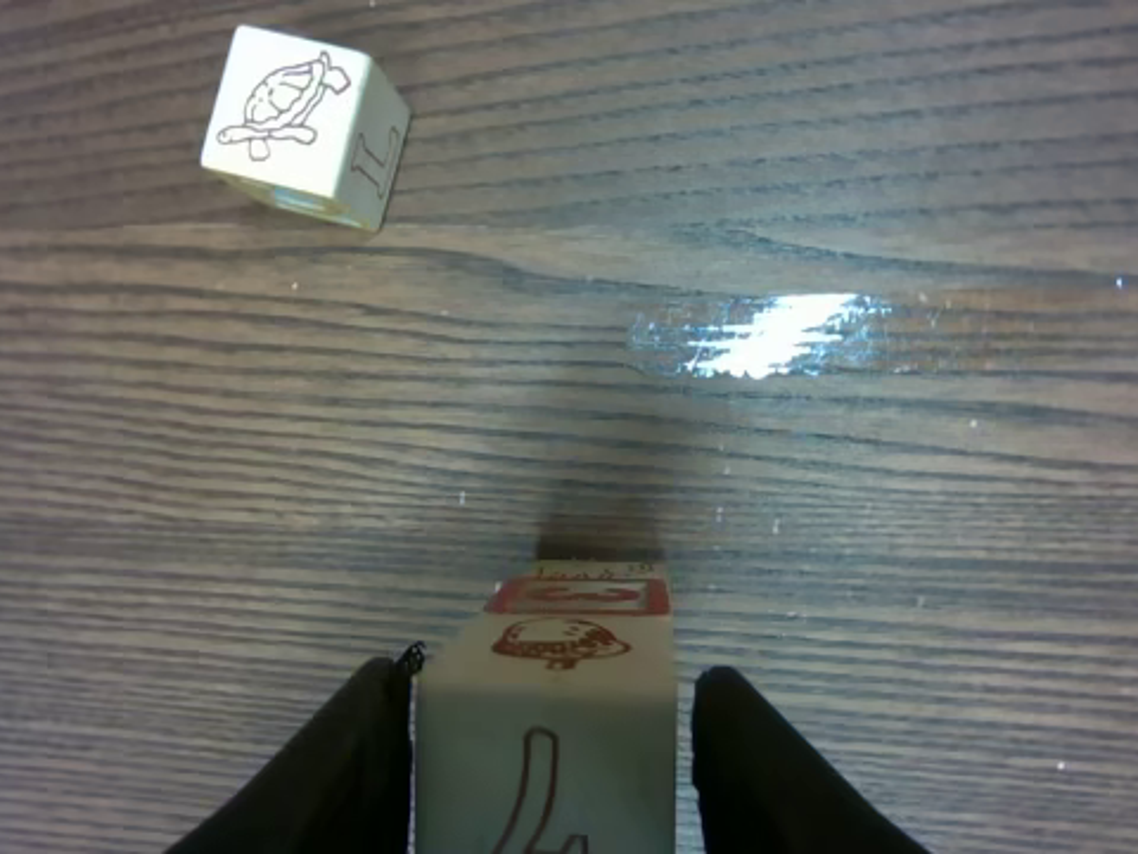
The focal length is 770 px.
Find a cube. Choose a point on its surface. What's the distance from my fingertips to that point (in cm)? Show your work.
Where the fingertips would meet: pixel (570, 707), depth ≈ 9.5 cm
Cube: pixel (311, 115), depth ≈ 15.5 cm
Forward = object depth − fingertip depth = 15.5 − 9.5 = 6.0 cm
Right of the fingertips ≈ -5.3 cm
Down from the fingertips ≈ -9.8 cm
Distance = √(forward² + right² + down²) = √(6.0² + (-5.3)² + (-9.8)²) = 12.7 cm
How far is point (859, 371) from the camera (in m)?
0.17
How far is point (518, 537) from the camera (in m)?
0.18
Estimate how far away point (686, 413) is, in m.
0.18
